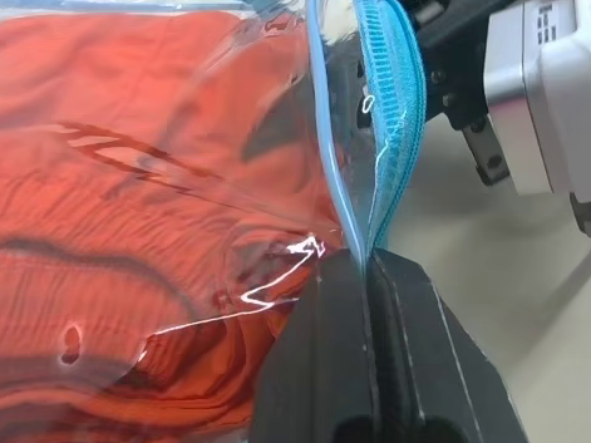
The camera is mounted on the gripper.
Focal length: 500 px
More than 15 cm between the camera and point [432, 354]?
No
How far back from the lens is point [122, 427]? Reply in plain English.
From the look of it, point [122, 427] is 11.2 cm from the camera.
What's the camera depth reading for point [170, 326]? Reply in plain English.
Point [170, 326] lies at roughly 11.5 cm from the camera.
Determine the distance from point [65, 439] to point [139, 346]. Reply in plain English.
The distance of point [65, 439] from point [139, 346] is about 2.7 cm.
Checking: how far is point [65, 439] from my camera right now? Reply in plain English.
Point [65, 439] sits 11.3 cm from the camera.
